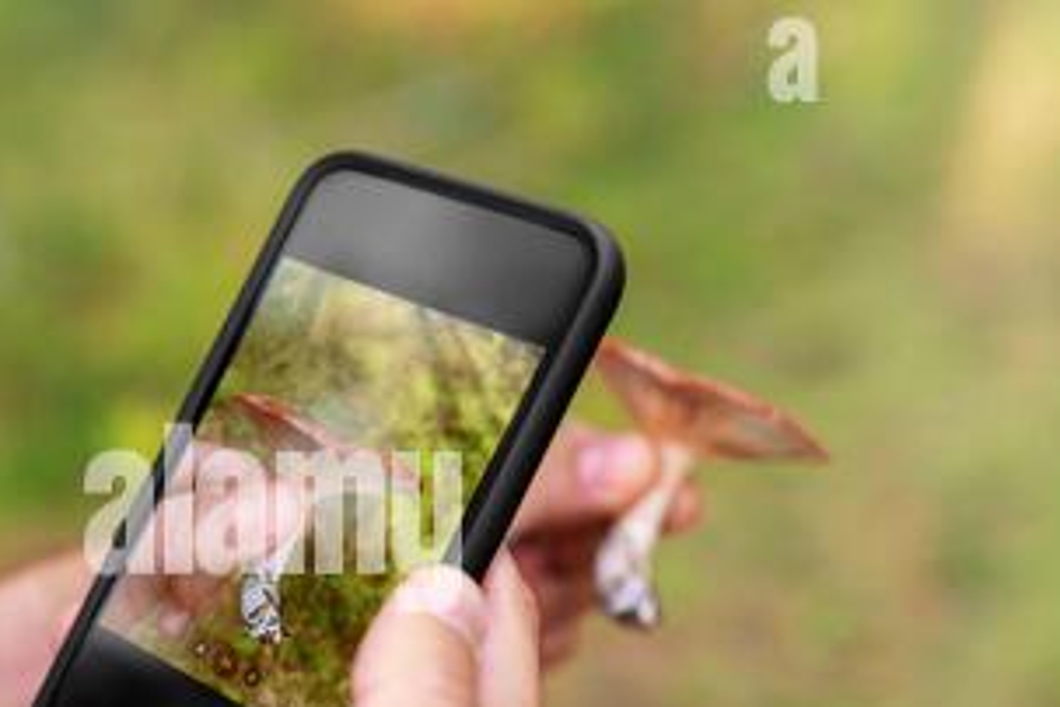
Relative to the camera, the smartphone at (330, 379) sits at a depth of 44.0 cm.
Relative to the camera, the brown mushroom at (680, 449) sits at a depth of 49.4 cm.
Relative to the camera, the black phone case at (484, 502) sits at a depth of 41.3 cm.
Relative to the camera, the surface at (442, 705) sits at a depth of 36.6 cm.
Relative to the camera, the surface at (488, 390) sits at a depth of 42.1 cm.
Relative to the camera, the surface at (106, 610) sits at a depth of 44.9 cm.
